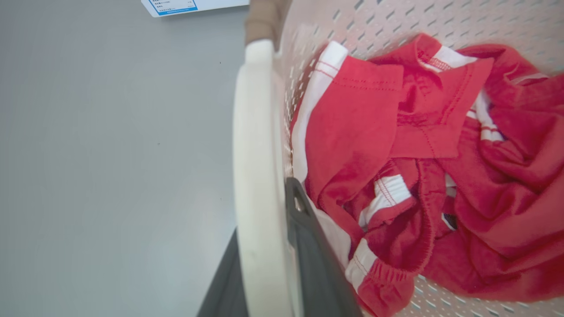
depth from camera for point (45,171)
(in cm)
Its depth is about 24.8 centimeters.

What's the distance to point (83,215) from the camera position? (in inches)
Somewhere near 10.0 inches.

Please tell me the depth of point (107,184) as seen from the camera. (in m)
It's 0.255 meters away.

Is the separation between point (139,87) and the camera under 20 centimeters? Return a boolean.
false

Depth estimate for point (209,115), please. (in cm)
I'd estimate 26.3 centimeters.

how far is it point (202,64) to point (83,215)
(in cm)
roughly 23.3 centimeters

